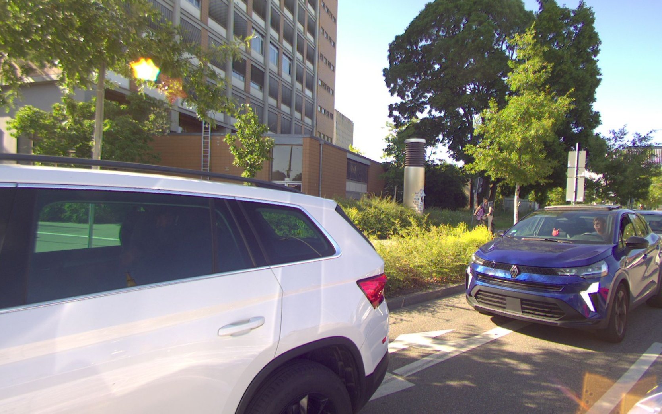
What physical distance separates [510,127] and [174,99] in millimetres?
9299

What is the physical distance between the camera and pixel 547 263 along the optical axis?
4479 mm

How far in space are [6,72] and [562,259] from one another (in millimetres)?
6258

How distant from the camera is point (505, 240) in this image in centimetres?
547

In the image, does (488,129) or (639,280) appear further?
(488,129)

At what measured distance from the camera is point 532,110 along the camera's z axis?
11058mm

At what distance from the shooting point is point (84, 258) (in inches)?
107

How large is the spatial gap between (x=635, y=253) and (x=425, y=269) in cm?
298

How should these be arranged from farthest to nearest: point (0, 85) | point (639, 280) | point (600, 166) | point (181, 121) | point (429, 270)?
1. point (181, 121)
2. point (600, 166)
3. point (429, 270)
4. point (639, 280)
5. point (0, 85)

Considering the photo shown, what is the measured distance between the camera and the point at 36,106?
23540mm

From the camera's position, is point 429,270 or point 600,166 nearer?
point 429,270

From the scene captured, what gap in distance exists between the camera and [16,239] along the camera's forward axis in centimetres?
134

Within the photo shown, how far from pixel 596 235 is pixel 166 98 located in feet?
21.0

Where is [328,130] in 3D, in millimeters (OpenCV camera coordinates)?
(-372, -11167, 59935)

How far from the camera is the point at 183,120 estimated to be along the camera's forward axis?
1242 inches

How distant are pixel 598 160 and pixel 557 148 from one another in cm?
979

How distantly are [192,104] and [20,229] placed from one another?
3.51 m

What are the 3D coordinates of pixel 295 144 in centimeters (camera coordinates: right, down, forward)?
(-214, -361, 2386)

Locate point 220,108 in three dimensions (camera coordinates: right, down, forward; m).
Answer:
(-1.35, -1.16, 4.86)

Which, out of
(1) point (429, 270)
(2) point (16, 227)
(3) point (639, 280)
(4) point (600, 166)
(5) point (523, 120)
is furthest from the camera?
(4) point (600, 166)

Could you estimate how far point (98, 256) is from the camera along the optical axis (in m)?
2.70

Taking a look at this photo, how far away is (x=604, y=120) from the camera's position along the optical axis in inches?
1159

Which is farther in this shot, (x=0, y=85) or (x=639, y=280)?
(x=639, y=280)
